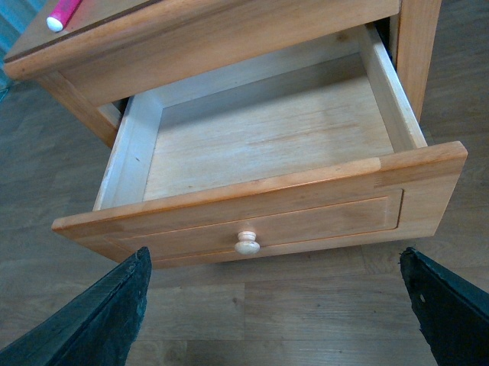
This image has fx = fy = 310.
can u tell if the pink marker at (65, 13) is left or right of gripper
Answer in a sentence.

I'd say left.

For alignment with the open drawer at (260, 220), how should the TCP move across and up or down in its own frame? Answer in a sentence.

The alignment correction needed for the open drawer at (260, 220) in the gripper's own frame is 0.5cm to the right and 9.9cm down.

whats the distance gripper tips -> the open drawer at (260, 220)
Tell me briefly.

About 18.3cm straight-line.

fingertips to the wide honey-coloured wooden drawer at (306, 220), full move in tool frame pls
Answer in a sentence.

Move the gripper 4.9cm to the right, 9.9cm down and 15.3cm forward.

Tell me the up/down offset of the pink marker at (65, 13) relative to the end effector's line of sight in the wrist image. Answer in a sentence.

You need 6.9cm up.

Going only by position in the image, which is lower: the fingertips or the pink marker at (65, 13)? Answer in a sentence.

In the image, the fingertips appear lower than the pink marker at (65, 13).

